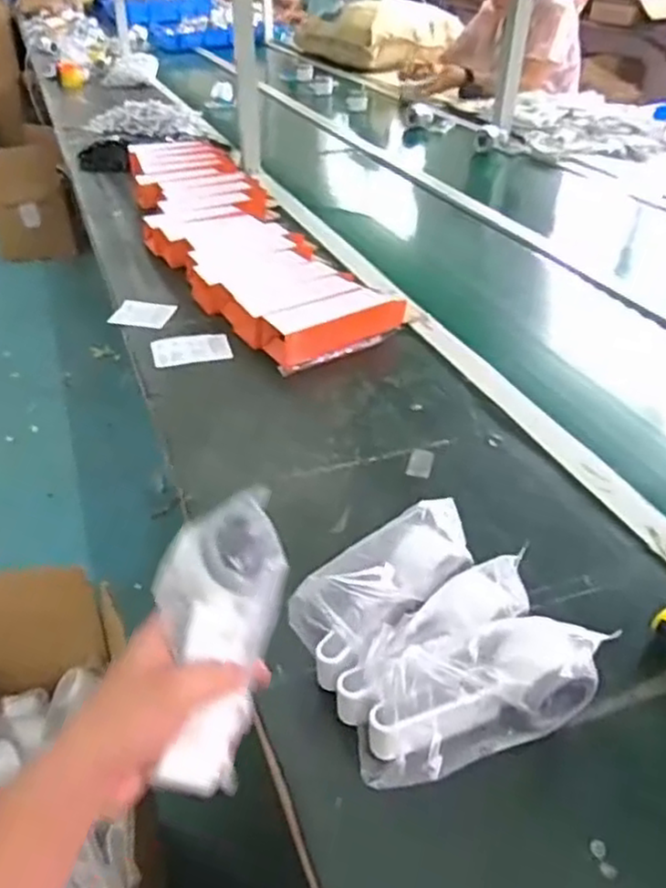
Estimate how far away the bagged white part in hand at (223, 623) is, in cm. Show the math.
Edges: (251, 487), (185, 793)
Physical size ≈ 19.9 cm
Size in pixels = √((251 − 185)² + (793 − 487)²) = 313 px
Focal length ≈ 710 px
Distance = focal length × physical size ÷ size in pixels = 710 × 19.9 ÷ 313 = 45.1 cm
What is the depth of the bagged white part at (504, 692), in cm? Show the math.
Edges: (358, 740), (619, 633)
Physical size ≈ 20.6 cm
Size in pixels = √((619 − 358)² + (740 − 633)²) = 282 px
Distance = focal length × physical size ÷ size in pixels = 710 × 20.6 ÷ 282 = 51.9 cm
